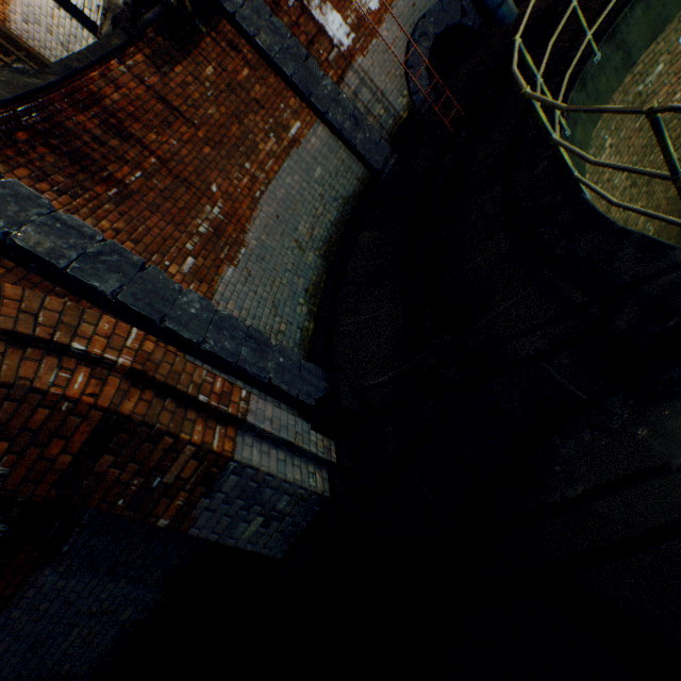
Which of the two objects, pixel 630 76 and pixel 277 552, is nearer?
pixel 277 552

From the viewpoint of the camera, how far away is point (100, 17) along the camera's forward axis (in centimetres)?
518

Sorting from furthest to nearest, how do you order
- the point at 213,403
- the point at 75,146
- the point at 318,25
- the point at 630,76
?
the point at 318,25 → the point at 630,76 → the point at 75,146 → the point at 213,403

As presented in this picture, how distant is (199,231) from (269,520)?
11.5 feet

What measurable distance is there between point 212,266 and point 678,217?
28.9ft

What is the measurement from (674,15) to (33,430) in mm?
8859

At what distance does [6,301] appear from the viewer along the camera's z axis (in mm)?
2211

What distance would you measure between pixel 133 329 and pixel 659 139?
12.2ft

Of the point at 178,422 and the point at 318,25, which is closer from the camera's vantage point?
the point at 178,422

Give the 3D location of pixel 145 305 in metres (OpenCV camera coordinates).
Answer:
(-1.71, -0.30, 2.98)

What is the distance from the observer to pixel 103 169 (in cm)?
381

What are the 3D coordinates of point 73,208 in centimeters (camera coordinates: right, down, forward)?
(-260, -129, 332)

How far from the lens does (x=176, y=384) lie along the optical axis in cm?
276

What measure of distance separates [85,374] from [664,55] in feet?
28.7

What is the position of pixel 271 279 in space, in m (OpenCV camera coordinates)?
(-0.99, -0.89, 4.93)

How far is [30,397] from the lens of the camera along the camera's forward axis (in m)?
2.15

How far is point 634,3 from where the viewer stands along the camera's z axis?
4.61 m

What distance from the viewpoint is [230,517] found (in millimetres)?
3068

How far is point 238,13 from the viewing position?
214 inches

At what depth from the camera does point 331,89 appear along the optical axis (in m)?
6.33

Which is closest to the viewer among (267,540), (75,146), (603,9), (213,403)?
(213,403)

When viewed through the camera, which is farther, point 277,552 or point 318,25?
point 318,25

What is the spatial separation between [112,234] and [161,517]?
276cm
